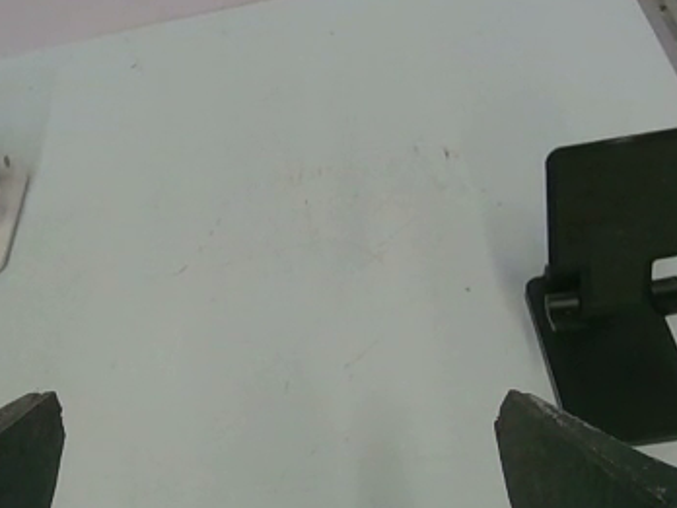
- distance from camera to point 590,501: 10.5 cm
- farther from camera (point 413,351 vs point 664,250): point 413,351
- point 154,308 range from camera: 51.1 cm
- point 413,351 to point 185,435 dist: 14.6 cm
- camera-to-point 185,435 distance: 44.6 cm
- 3D distance between point 664,250 and point 154,308: 31.3 cm
- straight-line distance point 652,431 to point 590,501: 32.9 cm
- which nearer point 321,156 vs point 652,431: point 652,431
